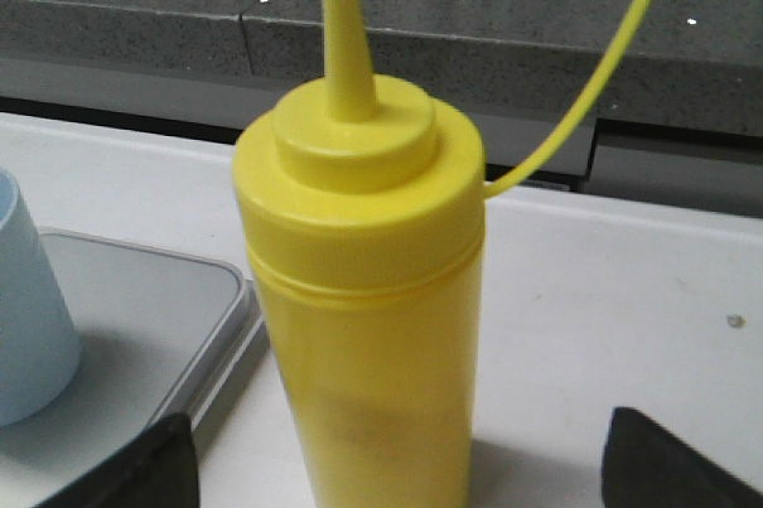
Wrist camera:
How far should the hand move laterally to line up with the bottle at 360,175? Should be 1cm left.
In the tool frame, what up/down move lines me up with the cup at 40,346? You'd move 3cm down.
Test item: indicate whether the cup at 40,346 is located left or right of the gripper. Left for the cup at 40,346.
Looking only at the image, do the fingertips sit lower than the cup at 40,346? Yes.
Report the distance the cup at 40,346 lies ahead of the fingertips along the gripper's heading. 11cm along the approach axis.
